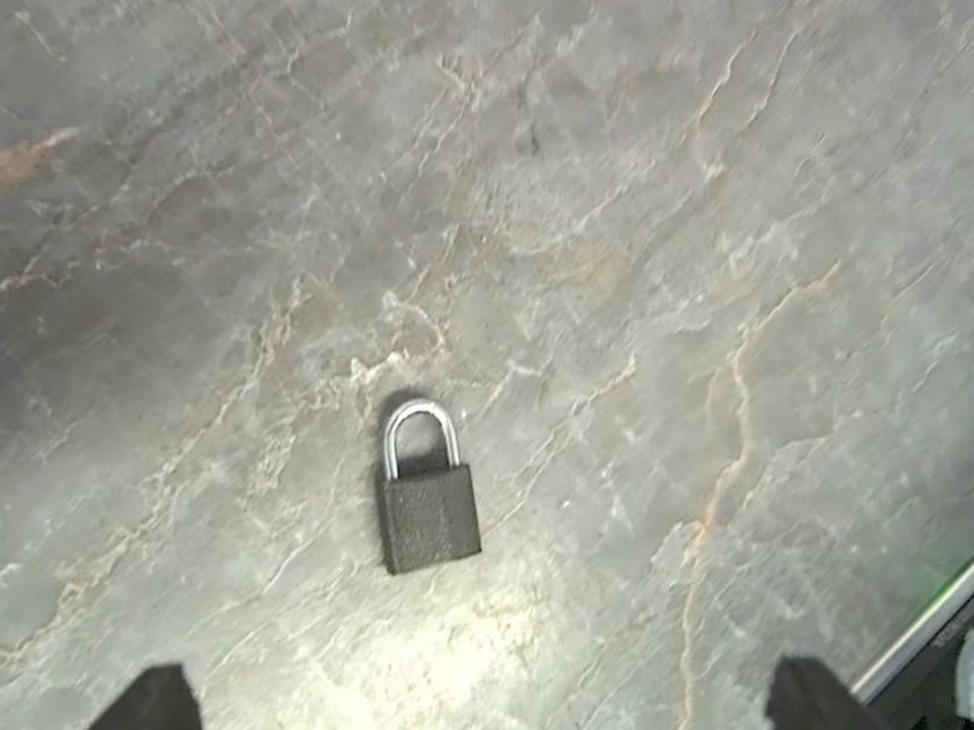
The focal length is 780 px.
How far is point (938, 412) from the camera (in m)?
0.367
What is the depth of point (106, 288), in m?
0.240
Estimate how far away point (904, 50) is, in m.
0.400
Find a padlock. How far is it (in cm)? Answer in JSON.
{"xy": [427, 519], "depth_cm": 25.5}
